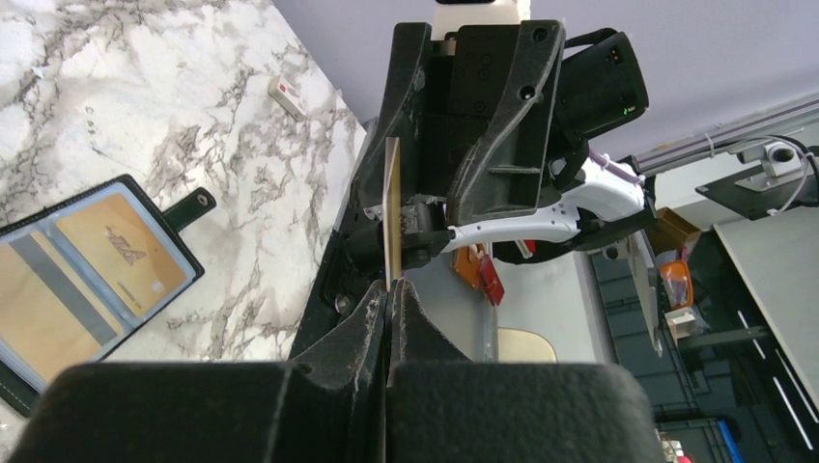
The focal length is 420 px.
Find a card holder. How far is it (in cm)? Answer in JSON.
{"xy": [98, 260], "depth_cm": 29.7}
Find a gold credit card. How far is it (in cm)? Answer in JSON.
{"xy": [106, 231], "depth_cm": 30.7}
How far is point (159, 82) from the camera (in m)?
0.396
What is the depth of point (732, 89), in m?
0.670
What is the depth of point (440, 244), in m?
0.510
